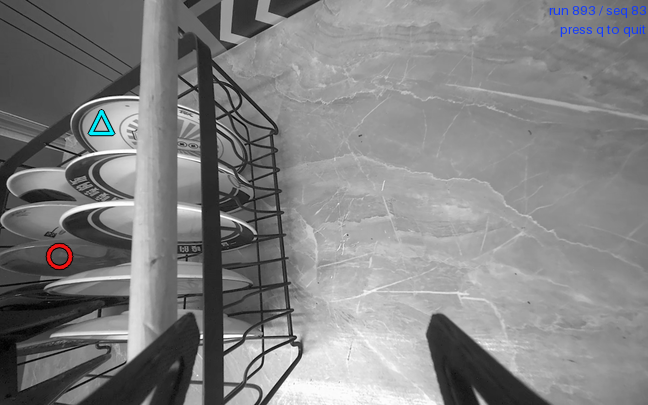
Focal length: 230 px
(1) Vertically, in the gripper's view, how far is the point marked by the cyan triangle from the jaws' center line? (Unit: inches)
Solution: Up: 1.8 inches
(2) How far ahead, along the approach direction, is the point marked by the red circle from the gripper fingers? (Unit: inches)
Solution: About 7.7 inches
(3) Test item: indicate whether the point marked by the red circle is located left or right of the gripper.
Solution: Left
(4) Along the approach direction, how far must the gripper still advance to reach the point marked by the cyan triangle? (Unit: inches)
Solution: About 7.2 inches
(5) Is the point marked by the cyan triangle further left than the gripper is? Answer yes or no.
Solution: Yes
